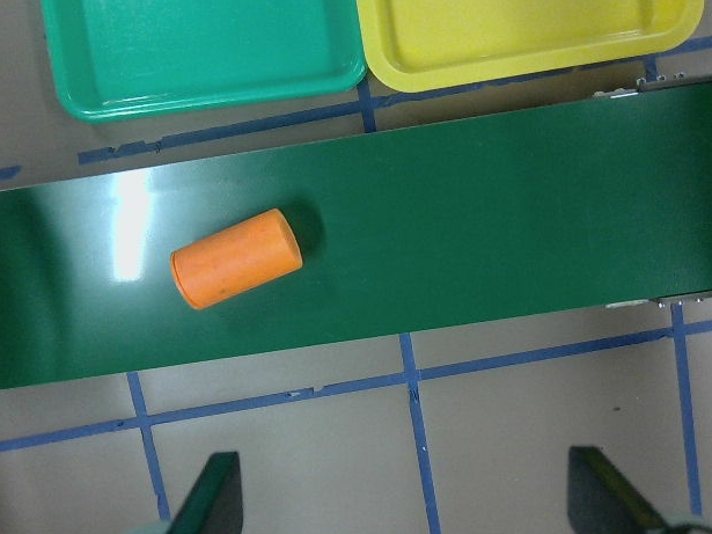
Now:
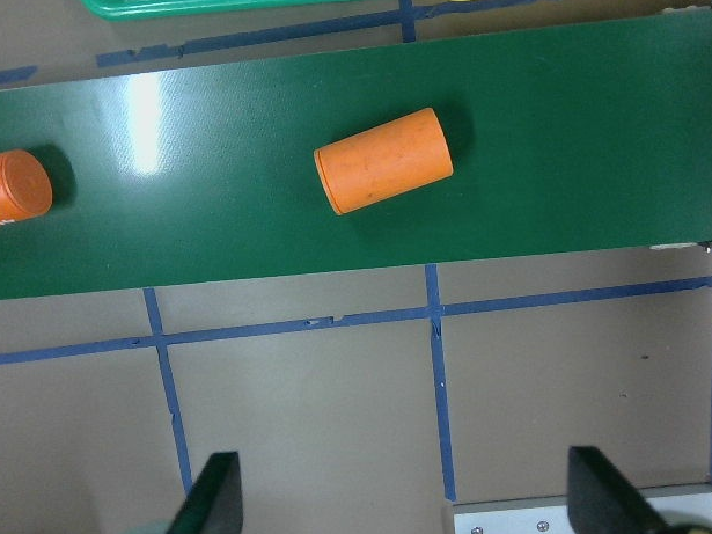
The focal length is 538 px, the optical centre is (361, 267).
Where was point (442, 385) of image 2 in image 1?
[424, 449]
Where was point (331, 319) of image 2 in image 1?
[311, 389]
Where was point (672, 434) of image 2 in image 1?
[650, 484]
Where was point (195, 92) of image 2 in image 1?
[171, 187]
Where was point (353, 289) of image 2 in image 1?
[331, 359]
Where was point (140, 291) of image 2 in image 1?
[123, 375]
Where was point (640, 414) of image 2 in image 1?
[618, 465]
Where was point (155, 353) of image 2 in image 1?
[139, 434]
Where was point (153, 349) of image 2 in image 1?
[137, 430]
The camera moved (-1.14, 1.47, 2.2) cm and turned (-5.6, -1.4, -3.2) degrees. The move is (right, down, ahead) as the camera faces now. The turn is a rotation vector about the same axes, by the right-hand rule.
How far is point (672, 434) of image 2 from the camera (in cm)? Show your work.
In image 1: (650, 484)
Lens distortion: small
Corrected for the turn = (650, 484) rotated by (5.6, 1.4, 3.2) degrees = (646, 443)
Shift in x = 646 - 672 = -26 px
Pixels from centre = 646 - 361 = 285 px
Depth = (focal length · move right - pixels from centre · move ahead) / shift = (538 · (-1.14) - 285 · 2.2) / (-26) = (-613.32 - 627) / (-26) = -1240.32 / (-26) = 47.7 cm
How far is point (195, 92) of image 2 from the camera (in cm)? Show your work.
In image 1: (171, 187)
Lens distortion: small
Corrected for the turn = (171, 187) rotated by (5.6, 1.4, 3.2) degrees = (188, 123)
Shift in y = 123 - 92 = 31 px
Pixels from centre = 123 - 267 = -144 px
Depth = (focal length · move down - pixels from centre · move ahead) / shift = (538 · 1.47 - (-144) · 2.2) / 31 = (790.86 - (-316.8)) / 31 = 1107.66 / 31 = 35.7 cm
